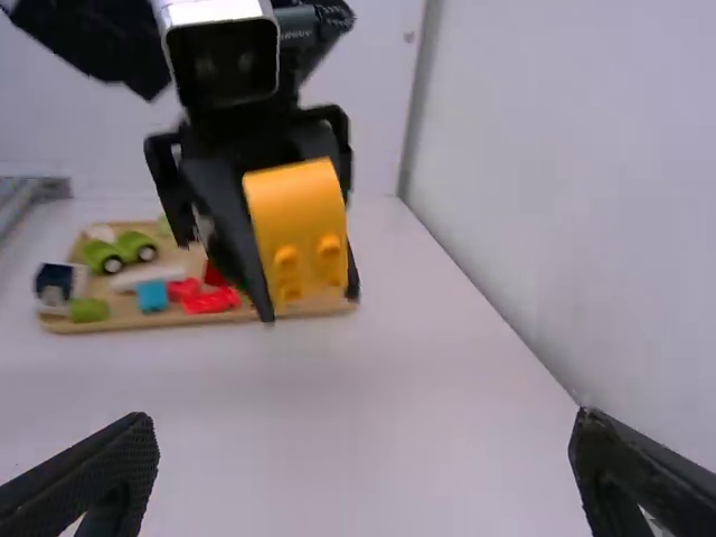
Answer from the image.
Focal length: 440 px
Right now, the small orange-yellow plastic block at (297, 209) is 8 centimetres from the gripper tips.
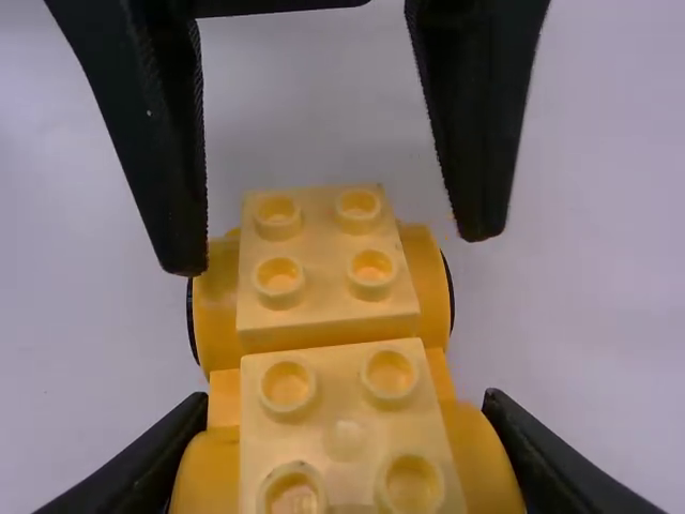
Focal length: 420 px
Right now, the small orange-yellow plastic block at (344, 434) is 3 centimetres from the gripper tips.
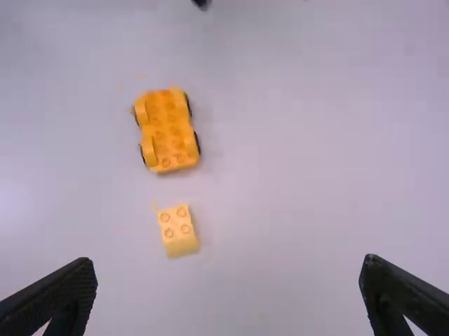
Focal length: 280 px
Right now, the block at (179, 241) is 18 centimetres from the gripper tips.
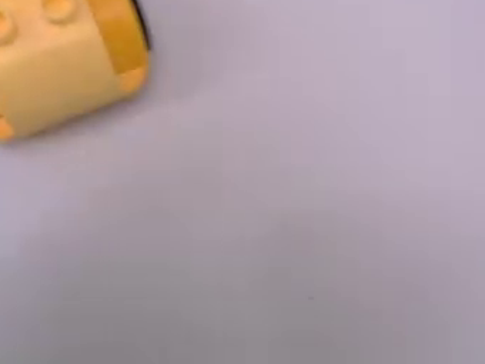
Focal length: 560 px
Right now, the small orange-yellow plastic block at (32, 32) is 9 centimetres from the gripper tips.
